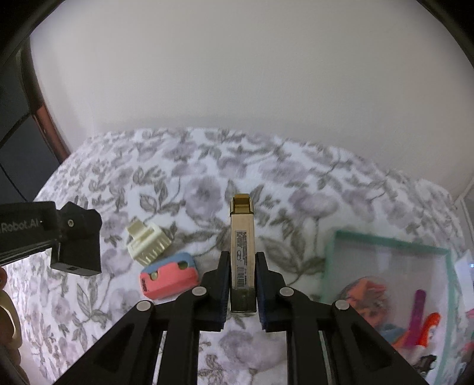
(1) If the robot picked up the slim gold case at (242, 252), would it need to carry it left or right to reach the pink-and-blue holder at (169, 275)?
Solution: left
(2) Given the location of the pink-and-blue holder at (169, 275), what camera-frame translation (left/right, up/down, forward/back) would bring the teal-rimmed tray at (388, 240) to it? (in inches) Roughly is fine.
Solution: 10 to the left, 1 down and 0 forward
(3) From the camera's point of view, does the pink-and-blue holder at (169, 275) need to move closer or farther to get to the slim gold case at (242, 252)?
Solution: closer
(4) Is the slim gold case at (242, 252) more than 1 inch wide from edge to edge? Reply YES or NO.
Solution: NO
